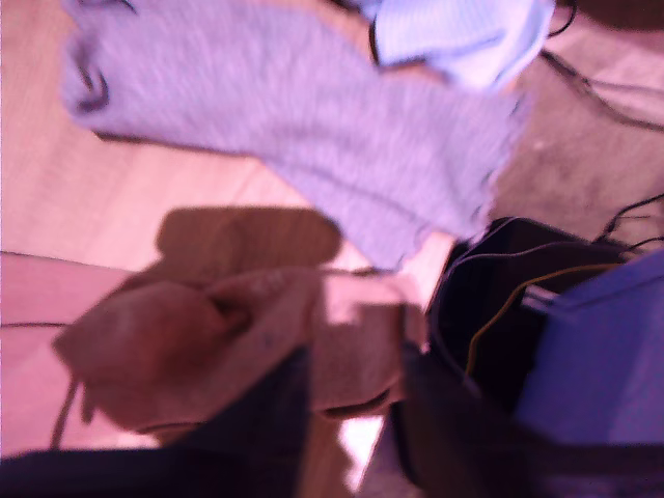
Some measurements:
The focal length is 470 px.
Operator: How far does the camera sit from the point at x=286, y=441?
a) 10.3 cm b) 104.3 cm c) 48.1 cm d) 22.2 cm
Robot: a
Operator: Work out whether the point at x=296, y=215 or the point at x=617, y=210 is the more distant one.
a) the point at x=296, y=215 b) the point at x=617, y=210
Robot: b
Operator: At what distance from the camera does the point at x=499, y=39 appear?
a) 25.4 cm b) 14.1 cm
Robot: a
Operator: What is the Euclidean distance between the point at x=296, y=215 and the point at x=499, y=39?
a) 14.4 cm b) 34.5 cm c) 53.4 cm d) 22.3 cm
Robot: a
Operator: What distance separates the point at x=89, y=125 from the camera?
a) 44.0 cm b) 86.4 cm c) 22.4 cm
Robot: c
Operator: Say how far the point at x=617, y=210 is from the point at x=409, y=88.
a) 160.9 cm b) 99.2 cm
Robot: b
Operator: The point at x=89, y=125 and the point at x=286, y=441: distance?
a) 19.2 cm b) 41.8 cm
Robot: a
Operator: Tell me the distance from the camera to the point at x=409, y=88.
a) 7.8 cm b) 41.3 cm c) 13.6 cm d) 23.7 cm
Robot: d
